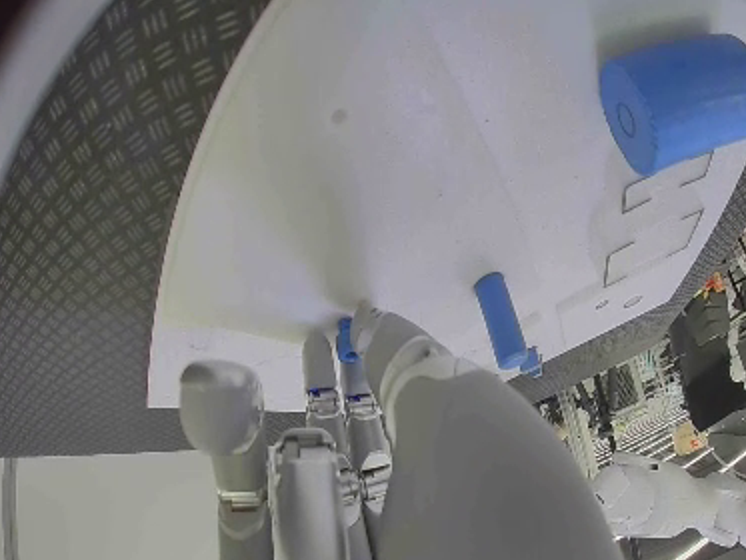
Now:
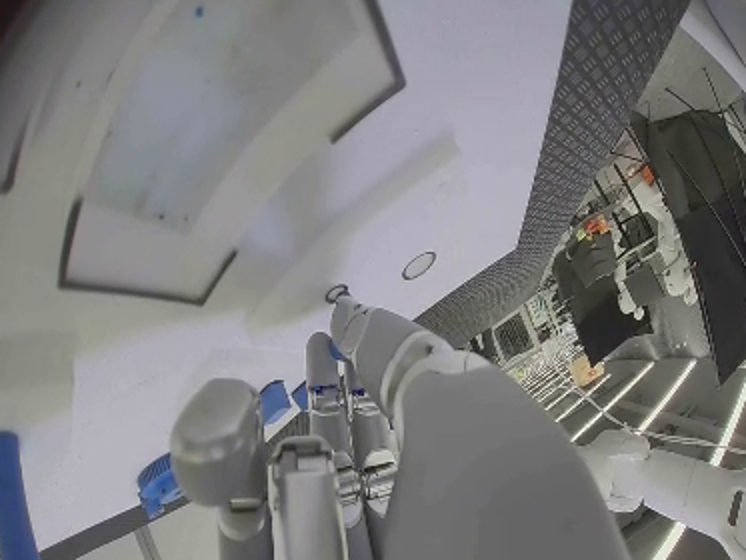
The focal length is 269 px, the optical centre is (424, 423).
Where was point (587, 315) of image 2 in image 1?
[695, 377]
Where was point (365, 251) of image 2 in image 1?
[623, 285]
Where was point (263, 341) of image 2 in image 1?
[559, 314]
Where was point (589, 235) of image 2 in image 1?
[704, 292]
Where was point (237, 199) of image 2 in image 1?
[634, 256]
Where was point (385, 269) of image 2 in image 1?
[620, 297]
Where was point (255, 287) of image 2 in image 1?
[587, 284]
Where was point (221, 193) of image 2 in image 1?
[634, 252]
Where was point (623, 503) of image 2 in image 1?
[723, 536]
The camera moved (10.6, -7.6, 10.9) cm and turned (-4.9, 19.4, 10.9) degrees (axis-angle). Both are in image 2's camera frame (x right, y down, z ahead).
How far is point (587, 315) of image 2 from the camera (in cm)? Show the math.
In image 1: (695, 377)
Lens distortion: too large to triangulate
Depth by eye: about 218.4 cm
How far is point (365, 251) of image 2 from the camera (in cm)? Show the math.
In image 1: (623, 285)
Lens distortion: too large to triangulate
Depth by eye: about 10.7 cm
